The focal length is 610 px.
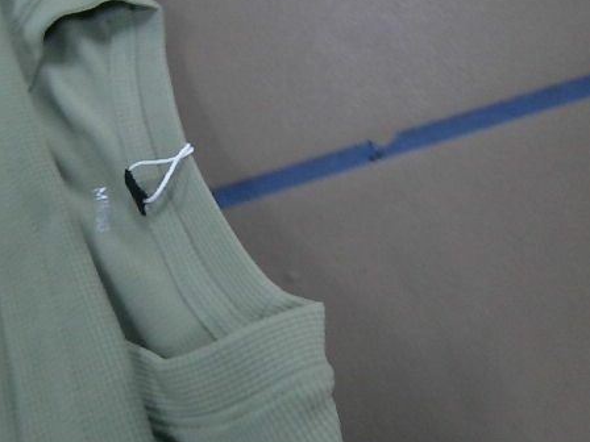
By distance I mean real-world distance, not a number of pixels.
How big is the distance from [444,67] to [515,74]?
0.097 feet

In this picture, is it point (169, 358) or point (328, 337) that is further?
point (328, 337)

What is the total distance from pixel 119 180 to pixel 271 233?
6.3 centimetres

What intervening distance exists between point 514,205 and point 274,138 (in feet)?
0.329

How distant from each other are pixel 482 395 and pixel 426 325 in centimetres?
3.1

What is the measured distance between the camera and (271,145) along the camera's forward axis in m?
0.255

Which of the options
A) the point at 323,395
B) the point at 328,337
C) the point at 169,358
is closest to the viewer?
the point at 323,395

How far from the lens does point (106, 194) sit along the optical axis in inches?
9.35

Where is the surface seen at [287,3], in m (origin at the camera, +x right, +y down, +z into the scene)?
(-0.003, -0.100, 0.278)

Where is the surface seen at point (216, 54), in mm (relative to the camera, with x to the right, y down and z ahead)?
(-35, -74, 272)

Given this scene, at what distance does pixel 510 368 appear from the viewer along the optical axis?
221 millimetres

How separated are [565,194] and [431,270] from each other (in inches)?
2.45

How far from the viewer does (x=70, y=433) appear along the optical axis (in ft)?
0.638

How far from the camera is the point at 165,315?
0.686 feet

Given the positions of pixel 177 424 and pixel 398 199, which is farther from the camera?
pixel 398 199

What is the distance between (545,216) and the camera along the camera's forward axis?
9.36 inches

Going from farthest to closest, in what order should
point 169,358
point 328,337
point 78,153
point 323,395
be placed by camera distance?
1. point 78,153
2. point 328,337
3. point 169,358
4. point 323,395

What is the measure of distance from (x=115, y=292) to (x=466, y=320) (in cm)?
12.9

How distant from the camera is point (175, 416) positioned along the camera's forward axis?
0.614 feet

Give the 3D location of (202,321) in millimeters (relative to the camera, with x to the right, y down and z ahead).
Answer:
(-31, 34, 205)

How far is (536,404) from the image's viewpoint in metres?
0.216

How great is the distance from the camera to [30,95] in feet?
0.855
